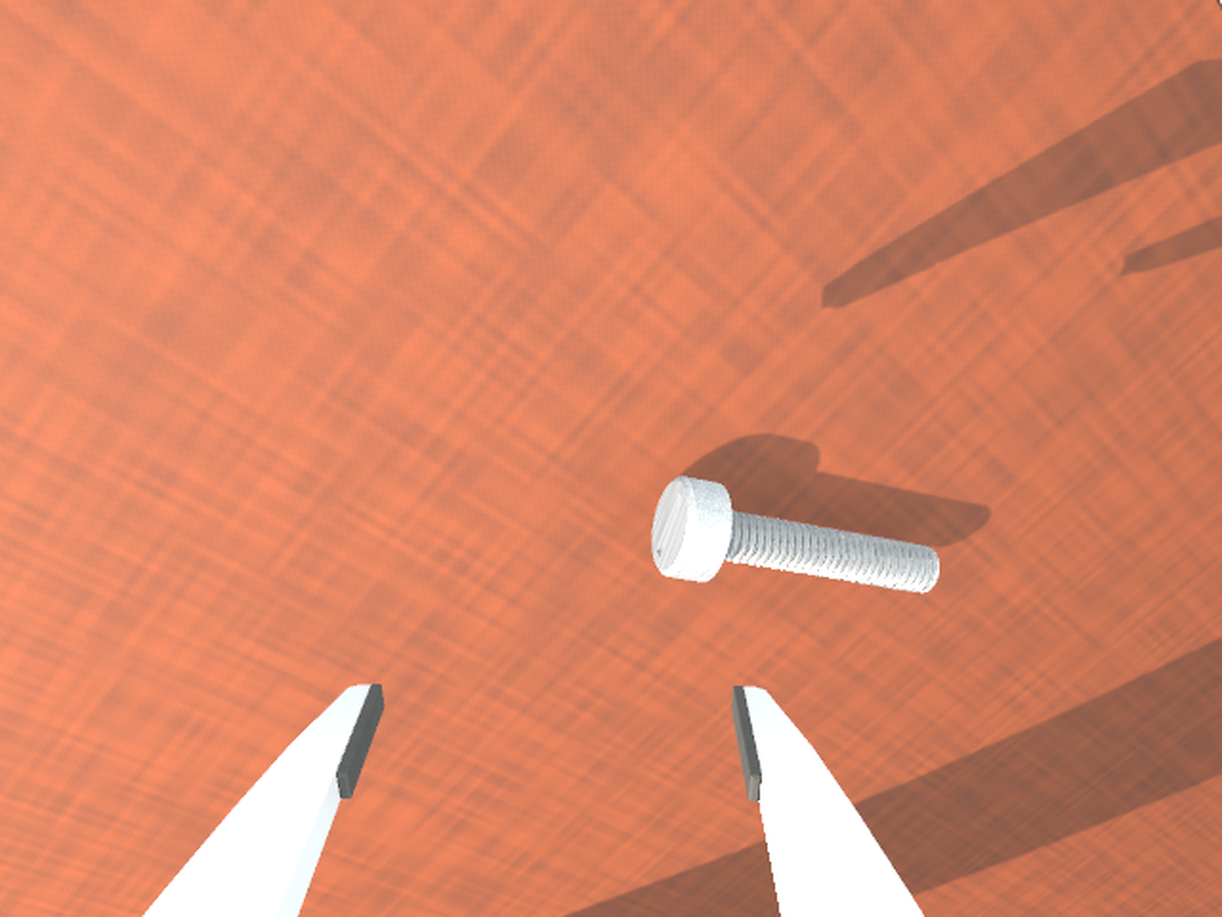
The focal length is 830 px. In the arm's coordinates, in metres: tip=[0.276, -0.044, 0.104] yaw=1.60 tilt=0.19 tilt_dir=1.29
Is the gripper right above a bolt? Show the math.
Bolt: pixel (711, 533)
Going straight down, the gripper lands at: (515, 444)
Error right in the picture ≈ 0.052 m
Error up in the picture ≈ -0.019 m
Picture right, in the arm's axes = (cos(yaw), sin(yaw)) = (cos(1.60), sin(1.60)) = (-0.029, 1.000)
Picture up, in the arm's axes = (-sin(yaw), cos(yaw)) = (-1.000, -0.029)
Move = error right · picture right + error up · picture up = 0.052 · (-0.029, 1.000) + (-0.019) · (-1.000, -0.029) = (0.017, 0.053) m
Target = tip + move = (0.276, -0.044) + (0.017, 0.053) = (0.293, 0.009) m
Length of the move = √(0.017² + 0.053²) = 0.056 m
Lined up (within 0.02 m)? 0.056 ≥ 0.02, so no
